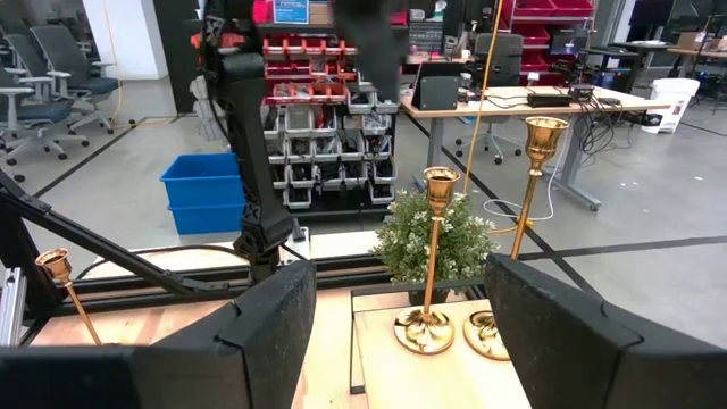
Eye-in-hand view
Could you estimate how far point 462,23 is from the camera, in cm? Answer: 427.0
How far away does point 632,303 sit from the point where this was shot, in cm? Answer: 185.1
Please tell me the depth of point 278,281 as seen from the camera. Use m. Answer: 0.085
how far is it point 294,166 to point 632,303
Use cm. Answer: 201.3
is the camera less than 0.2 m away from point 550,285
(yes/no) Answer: Yes.
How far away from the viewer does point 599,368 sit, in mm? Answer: 61
